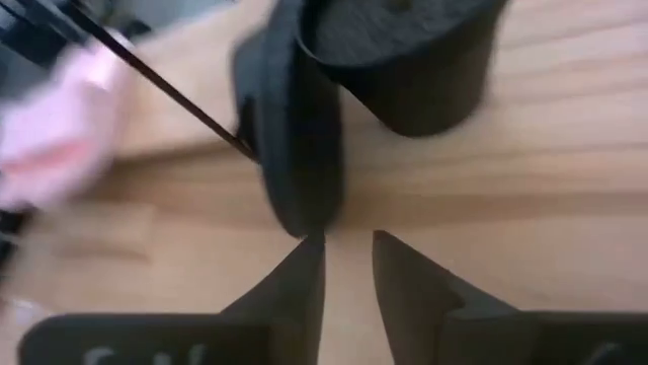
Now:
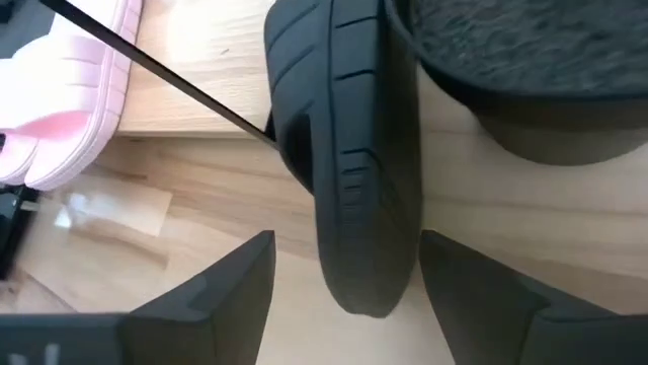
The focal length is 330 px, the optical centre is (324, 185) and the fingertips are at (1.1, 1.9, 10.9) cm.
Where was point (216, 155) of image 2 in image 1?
[192, 170]
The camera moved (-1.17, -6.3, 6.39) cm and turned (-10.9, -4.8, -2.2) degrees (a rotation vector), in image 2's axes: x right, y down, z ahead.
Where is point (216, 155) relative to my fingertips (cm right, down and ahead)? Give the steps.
Same point in image 1: (192, 170)
Lens distortion: small
With the camera's turn undone = (192, 170) rotated by (10.9, 4.8, 2.2) degrees = (222, 103)
Parallax in y = 103 - 155 = -52 px
Pixels from centre = 103 - 185 = -82 px
Depth = (focal length × move down - pixels from centre × move ahead) / parallax = (330 × (-6.3) - (-82) × 6.39) / (-52) = (-2079 - (-523.98)) / (-52) = -1555.02 / (-52) = 29.9 cm
Right of the camera = (x - centre x) × depth / focal length = (216 - 324) × 29.9 / 330 = -9.8 cm
Down from the camera = (y - centre y) × depth / focal length = (155 - 185) × 29.9 / 330 = -2.7 cm
Offset = (right, down, depth) - fingertips = (-9.8, -2.7, 29.9) - (1.1, 1.9, 10.9) = (-10.9, -4.6, 19.0) cm
If I closed now, would that point be between the fingertips? no
